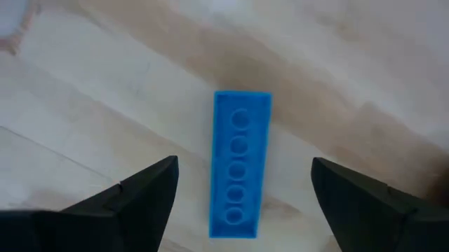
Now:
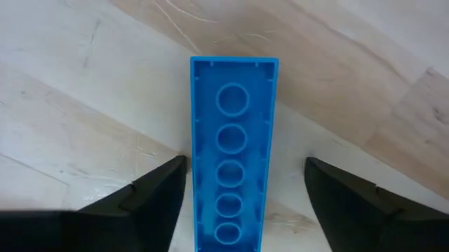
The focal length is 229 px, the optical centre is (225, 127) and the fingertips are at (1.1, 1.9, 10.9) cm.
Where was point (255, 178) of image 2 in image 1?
[254, 175]
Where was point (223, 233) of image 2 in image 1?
[230, 216]
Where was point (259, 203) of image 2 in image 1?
[257, 193]
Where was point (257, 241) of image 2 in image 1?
[255, 222]
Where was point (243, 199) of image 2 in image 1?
[246, 190]
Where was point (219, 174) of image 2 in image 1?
[230, 171]
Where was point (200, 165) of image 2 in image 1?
[217, 165]
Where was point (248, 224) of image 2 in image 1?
[248, 209]
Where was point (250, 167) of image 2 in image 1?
[251, 167]
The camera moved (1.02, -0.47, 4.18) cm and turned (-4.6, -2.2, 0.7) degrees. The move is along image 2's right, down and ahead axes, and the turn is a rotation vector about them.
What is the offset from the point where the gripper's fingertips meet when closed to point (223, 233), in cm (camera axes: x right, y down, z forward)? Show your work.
In image 1: (230, 216)
Lens distortion: small
With the camera's turn undone = (230, 216) rotated by (4.6, 2.2, -0.7) degrees = (240, 195)
Parallax in y = 195 - 233 = -38 px
Pixels from centre = 195 - 127 = 68 px
Depth = (focal length × move down - pixels from centre × move ahead) / parallax = (229 × (-0.47) - 68 × 4.18) / (-38) = (-107.63 - 284.24) / (-38) = -391.87 / (-38) = 10.3 cm
Right of the camera = (x - centre x) × depth / focal length = (223 - 225) × 10.3 / 229 = -0.1 cm
Down from the camera = (y - centre y) × depth / focal length = (233 - 127) × 10.3 / 229 = 4.8 cm
From the fingertips = (right, down, depth) - fingertips = (-0.1, 4.8, 10.3) - (1.1, 1.9, 10.9) = (-1.2, 2.9, -0.6) cm
If I closed now, would that point be between the fingertips? no
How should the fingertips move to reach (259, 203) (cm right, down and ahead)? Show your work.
In image 1: (257, 193)
Lens distortion: small
With the camera's turn undone = (257, 193) rotated by (4.6, 2.2, -0.7) degrees = (266, 173)
Parallax in y = 173 - 203 = -30 px
Pixels from centre = 173 - 127 = 46 px
Depth = (focal length × move down - pixels from centre × move ahead) / parallax = (229 × (-0.47) - 46 × 4.18) / (-30) = (-107.63 - 192.28) / (-30) = -299.91 / (-30) = 10.0 cm
Right of the camera = (x - centre x) × depth / focal length = (259 - 225) × 10.0 / 229 = 1.5 cm
Down from the camera = (y - centre y) × depth / focal length = (203 - 127) × 10.0 / 229 = 3.3 cm
From the fingertips = (right, down, depth) - fingertips = (1.5, 3.3, 10.0) - (1.1, 1.9, 10.9) = (0.4, 1.4, -0.9) cm
If I closed now, would that point be between the fingertips? maybe
